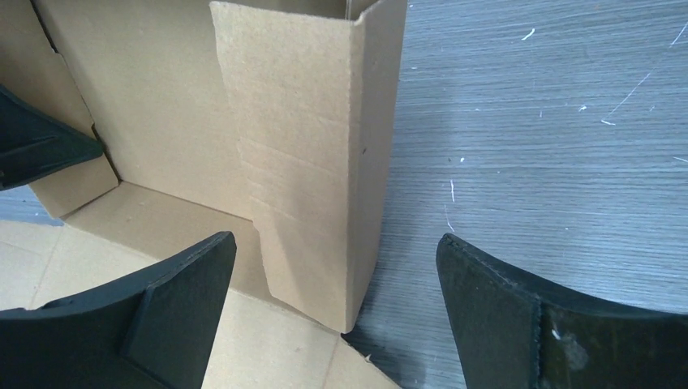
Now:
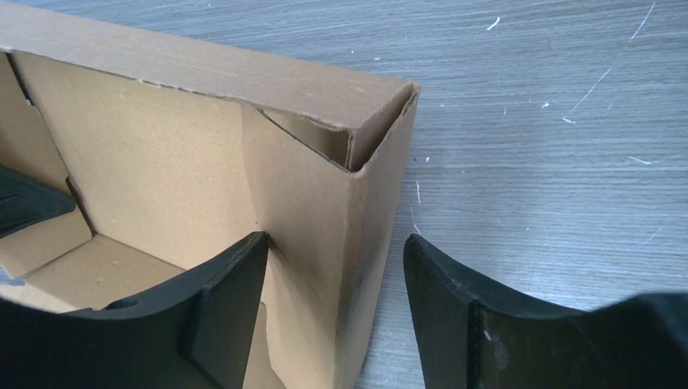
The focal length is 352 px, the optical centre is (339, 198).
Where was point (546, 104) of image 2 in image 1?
[583, 108]
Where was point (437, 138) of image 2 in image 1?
[472, 140]
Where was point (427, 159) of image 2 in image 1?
[461, 159]
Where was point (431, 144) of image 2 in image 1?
[466, 145]
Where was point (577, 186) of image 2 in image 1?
[619, 187]
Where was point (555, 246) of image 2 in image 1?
[597, 247]
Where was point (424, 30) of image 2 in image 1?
[460, 41]
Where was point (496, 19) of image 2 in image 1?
[531, 30]
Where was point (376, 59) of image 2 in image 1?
[414, 68]
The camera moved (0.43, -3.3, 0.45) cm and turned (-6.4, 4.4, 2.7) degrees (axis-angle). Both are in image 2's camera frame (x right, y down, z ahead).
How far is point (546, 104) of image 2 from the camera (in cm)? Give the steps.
Match in image 1: (583, 108)
Lens distortion: small
Without the rotation = (583, 108) rotated by (6.4, -4.4, -2.7) degrees = (548, 59)
Parallax in y = 59 - 104 = -45 px
Pixels from centre = 59 - 198 = -139 px
Depth = (focal length * move down - pixels from centre * move ahead) / parallax = (352 * (-3.3) - (-139) * 0.45) / (-45) = (-1161.6 - (-62.55)) / (-45) = -1099.05 / (-45) = 24.4 cm
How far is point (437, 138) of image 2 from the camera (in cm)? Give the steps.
Match in image 1: (472, 140)
Lens distortion: small
Without the rotation = (472, 140) rotated by (6.4, -4.4, -2.7) degrees = (441, 95)
Parallax in y = 95 - 138 = -43 px
Pixels from centre = 95 - 198 = -103 px
Depth = (focal length * move down - pixels from centre * move ahead) / parallax = (352 * (-3.3) - (-103) * 0.45) / (-43) = (-1161.6 - (-46.35)) / (-43) = -1115.25 / (-43) = 25.9 cm
